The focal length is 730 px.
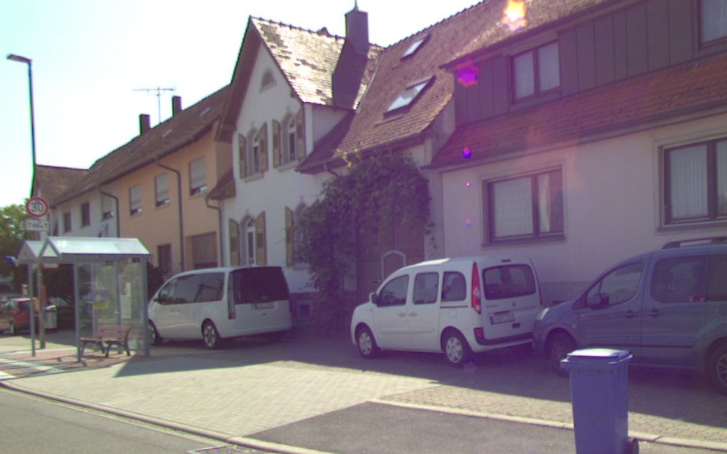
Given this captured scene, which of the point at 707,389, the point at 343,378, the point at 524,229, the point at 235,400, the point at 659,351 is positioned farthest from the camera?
the point at 524,229

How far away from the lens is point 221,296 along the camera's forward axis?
18025 mm

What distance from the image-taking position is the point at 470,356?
11.7m

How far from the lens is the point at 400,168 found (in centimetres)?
1720

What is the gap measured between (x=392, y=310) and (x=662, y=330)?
18.5ft

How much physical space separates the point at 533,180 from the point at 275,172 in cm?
1091

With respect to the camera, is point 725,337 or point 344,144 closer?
point 725,337

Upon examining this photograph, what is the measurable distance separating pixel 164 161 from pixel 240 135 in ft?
24.6

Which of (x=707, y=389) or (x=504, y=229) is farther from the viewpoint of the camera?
(x=504, y=229)

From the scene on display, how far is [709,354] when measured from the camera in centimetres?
821

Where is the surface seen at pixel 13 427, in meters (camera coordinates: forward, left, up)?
(9.42, 4.23, -2.40)

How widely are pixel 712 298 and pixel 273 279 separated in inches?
495

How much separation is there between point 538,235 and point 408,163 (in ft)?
13.9

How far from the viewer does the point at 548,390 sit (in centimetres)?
899

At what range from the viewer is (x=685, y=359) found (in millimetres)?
8490

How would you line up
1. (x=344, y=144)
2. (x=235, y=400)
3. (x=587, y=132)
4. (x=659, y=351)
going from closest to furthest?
(x=659, y=351)
(x=235, y=400)
(x=587, y=132)
(x=344, y=144)

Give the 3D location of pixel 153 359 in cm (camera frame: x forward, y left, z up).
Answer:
(1671, 456, -285)

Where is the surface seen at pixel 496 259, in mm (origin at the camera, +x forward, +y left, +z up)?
(11910, -2196, -514)

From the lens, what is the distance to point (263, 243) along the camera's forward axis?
2375cm

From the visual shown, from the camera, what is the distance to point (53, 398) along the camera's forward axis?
39.9 feet

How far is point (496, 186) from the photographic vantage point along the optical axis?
609 inches

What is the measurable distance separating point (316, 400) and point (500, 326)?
3672 millimetres

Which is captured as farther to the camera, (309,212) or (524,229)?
(309,212)
